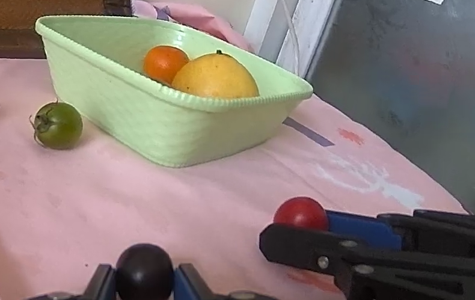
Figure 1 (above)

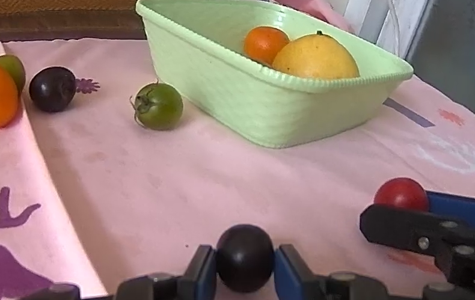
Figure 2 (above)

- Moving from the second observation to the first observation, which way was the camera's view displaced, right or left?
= right
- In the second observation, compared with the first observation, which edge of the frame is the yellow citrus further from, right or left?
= left
